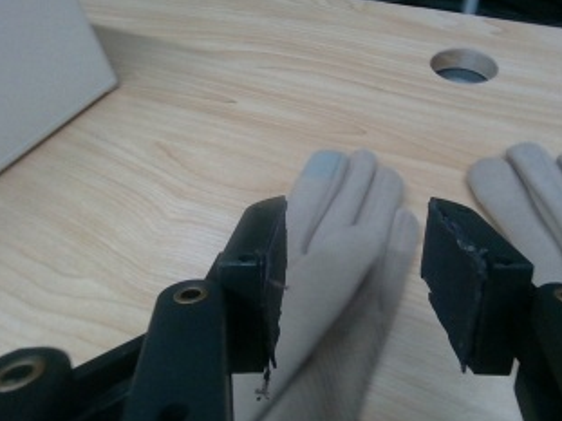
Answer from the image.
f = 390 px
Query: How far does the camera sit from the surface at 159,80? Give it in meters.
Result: 0.316 m
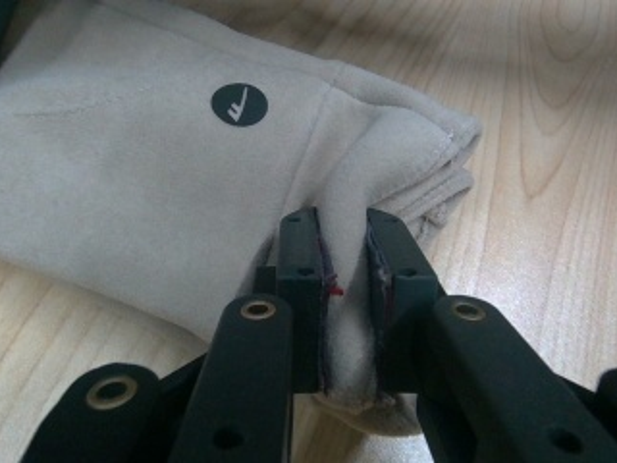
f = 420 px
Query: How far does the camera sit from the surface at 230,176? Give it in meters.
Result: 0.123 m
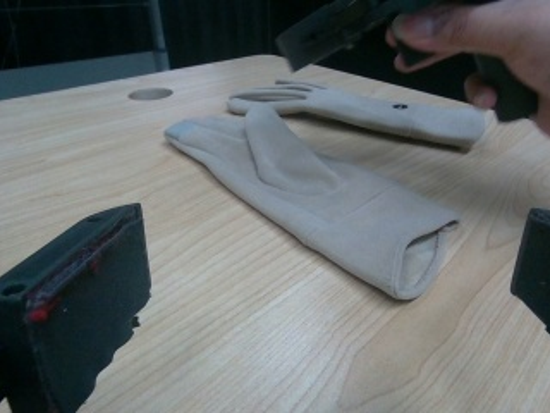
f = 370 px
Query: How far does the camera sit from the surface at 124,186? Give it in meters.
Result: 0.264 m
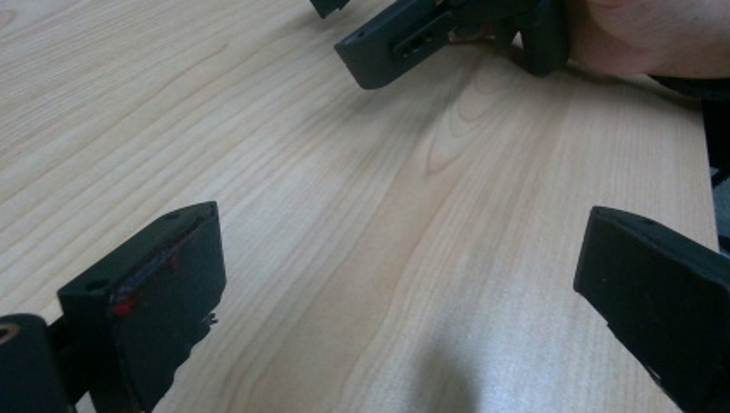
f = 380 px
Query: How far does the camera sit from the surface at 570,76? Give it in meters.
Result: 0.237 m
